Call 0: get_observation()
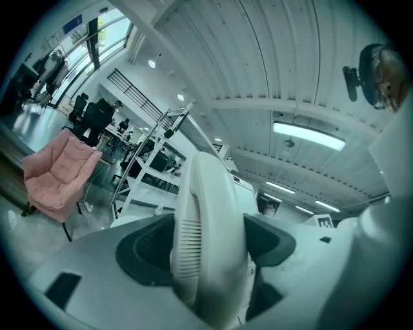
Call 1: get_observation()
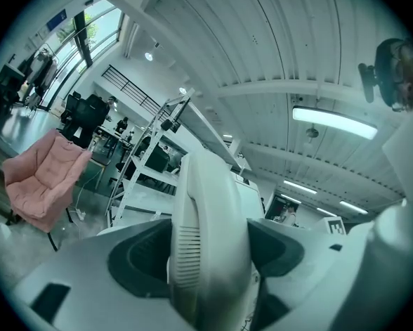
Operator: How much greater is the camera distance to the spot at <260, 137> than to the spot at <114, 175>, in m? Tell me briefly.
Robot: 0.80 m more distance.
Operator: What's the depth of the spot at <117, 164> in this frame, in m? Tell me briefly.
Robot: Looks like 1.44 m.
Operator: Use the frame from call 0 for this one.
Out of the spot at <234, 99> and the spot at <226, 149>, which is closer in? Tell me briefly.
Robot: Going with the spot at <234, 99>.
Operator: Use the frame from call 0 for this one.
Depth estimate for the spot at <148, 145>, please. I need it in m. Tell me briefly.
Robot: Approximately 2.11 m.
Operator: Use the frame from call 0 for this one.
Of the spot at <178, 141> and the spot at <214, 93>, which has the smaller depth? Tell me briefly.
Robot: The nearer one is the spot at <214, 93>.
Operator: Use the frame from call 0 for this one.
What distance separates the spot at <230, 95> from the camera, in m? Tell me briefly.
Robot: 1.68 m, roughly.
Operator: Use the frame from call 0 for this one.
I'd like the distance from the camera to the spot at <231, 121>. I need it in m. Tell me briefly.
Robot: It's roughly 2.36 m from the lens.
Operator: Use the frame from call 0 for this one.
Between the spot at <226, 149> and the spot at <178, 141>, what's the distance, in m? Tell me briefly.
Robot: I'd say 4.41 m.
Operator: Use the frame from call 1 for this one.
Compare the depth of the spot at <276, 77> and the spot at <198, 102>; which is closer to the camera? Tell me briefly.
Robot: That would be the spot at <276, 77>.
